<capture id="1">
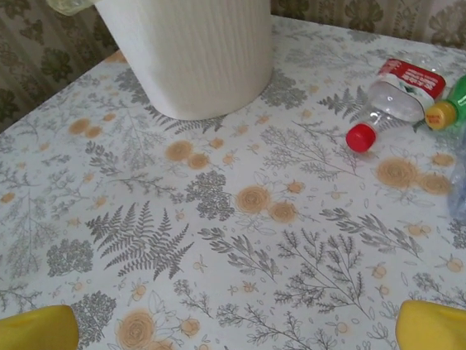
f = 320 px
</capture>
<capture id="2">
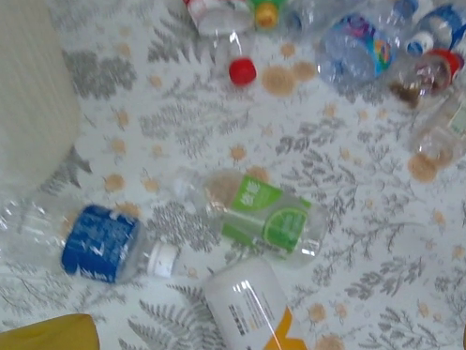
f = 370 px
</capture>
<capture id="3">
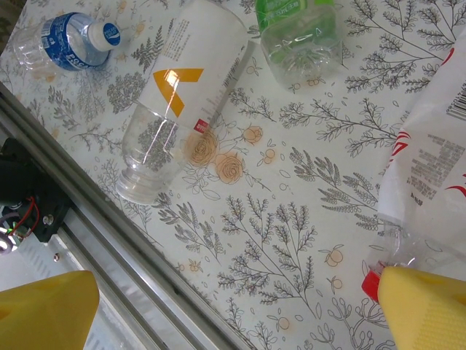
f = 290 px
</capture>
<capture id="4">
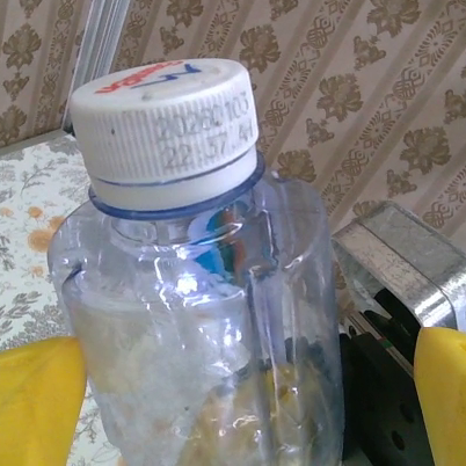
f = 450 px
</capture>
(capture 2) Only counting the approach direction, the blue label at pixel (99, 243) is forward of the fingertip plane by 18.6 centimeters.
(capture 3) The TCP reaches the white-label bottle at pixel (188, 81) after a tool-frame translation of 3.8 centimeters left, 4.3 centimeters up and 17.2 centimeters forward.
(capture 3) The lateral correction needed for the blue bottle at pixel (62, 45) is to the left.
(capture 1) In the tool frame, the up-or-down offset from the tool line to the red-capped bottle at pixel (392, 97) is 1.4 centimeters up.
